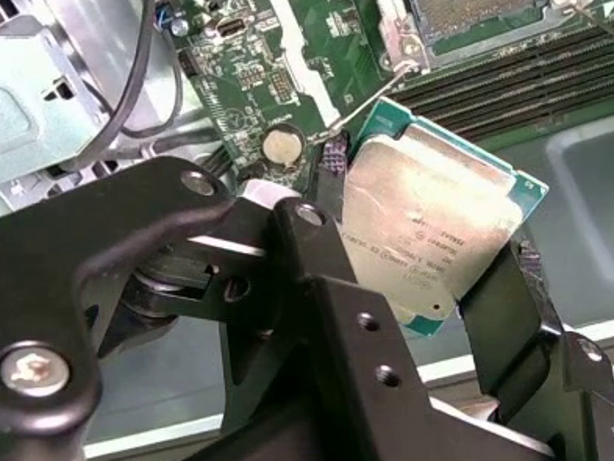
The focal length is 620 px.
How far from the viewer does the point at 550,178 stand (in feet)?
0.921

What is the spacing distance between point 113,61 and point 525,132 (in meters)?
0.213

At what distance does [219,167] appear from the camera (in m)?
0.354

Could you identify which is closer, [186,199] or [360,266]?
[186,199]

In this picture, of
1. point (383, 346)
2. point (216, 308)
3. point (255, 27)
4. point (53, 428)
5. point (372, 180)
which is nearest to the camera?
point (53, 428)

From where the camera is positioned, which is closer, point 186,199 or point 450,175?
point 186,199

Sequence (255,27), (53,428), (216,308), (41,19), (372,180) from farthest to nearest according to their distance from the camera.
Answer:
(41,19) → (255,27) → (372,180) → (216,308) → (53,428)

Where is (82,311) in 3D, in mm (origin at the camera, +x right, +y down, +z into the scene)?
(-27, 10, 77)

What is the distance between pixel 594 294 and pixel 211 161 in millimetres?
218

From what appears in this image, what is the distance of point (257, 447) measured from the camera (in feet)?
0.229

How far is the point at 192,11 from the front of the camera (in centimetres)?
29.6

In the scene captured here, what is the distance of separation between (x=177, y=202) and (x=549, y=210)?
8.00 inches

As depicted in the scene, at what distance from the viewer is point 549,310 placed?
0.129 m

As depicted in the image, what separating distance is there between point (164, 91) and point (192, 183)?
24.3cm

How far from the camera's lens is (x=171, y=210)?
10.1cm

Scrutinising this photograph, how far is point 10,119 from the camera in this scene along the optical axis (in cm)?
24.5

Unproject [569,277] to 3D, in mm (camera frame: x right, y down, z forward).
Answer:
(99, 18, 224)

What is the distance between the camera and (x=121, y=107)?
10.16 inches

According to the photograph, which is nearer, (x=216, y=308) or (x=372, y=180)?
(x=216, y=308)

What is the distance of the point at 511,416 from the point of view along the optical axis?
0.115m

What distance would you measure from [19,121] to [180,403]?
0.124 meters

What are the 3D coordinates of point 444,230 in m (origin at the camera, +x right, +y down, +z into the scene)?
(0.034, 0.000, 0.150)

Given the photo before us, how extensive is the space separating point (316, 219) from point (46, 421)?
2.74 inches
